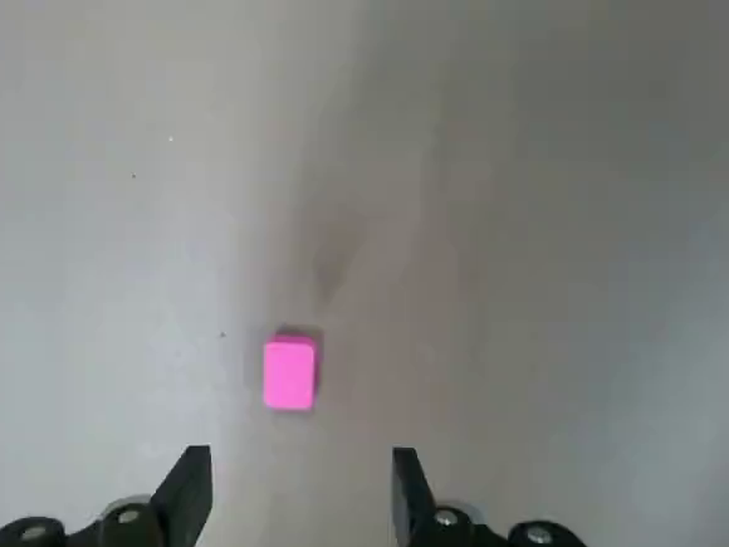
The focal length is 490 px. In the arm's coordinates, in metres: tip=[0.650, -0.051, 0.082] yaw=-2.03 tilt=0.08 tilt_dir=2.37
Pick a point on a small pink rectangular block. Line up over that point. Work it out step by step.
Small pink rectangular block: pixel (289, 364)
Going straight down, the gripper lands at: (318, 381)
Gap right in the image ≈ -0.013 m
Gap up in the image ≈ 0.010 m
Image right, in the arm's axes = (cos(yaw), sin(yaw)) = (cos(-2.03), sin(-2.03)) = (-0.443, -0.896)
Image up, in the arm's axes = (-sin(yaw), cos(yaw)) = (0.896, -0.443)
Move = gap right × image right + gap up × image up = -0.013 × (-0.443, -0.896) + 0.010 × (0.896, -0.443) = (0.015, 0.007) m
New position = tip + move = (0.650, -0.051) + (0.015, 0.007) = (0.665, -0.044) m
Distance to move = √(0.015² + 0.007²) = 0.017 m
Lined up already (within 0.02 m)? 0.017 < 0.02, so yes
